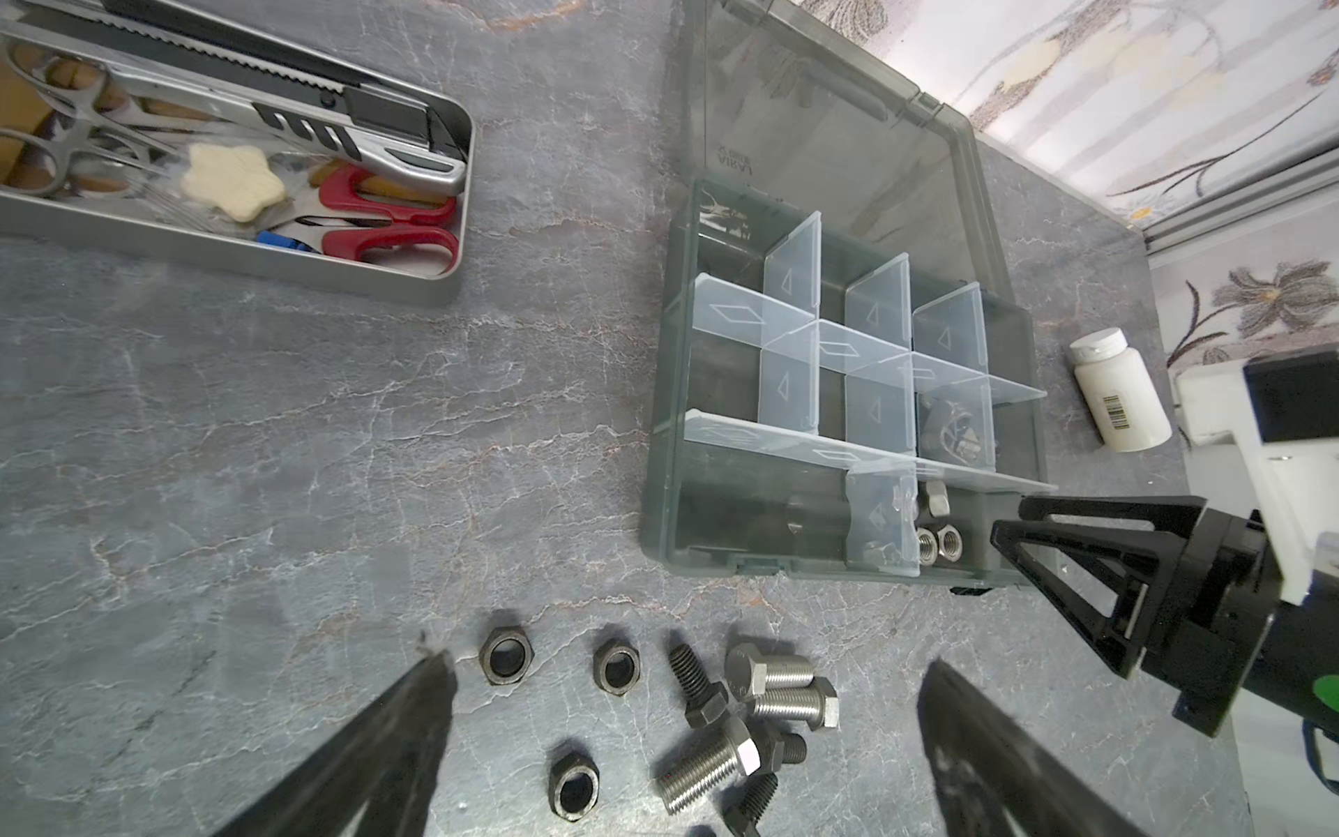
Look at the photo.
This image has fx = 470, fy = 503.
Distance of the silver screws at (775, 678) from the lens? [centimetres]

25.2 cm.

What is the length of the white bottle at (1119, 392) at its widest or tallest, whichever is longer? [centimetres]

11.3 cm.

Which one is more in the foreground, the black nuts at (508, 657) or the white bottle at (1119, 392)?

The black nuts.

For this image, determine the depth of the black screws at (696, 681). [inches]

9.2 in.

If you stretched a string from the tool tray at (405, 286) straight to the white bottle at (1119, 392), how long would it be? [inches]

22.9 in.

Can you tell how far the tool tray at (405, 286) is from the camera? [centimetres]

20.4 cm.

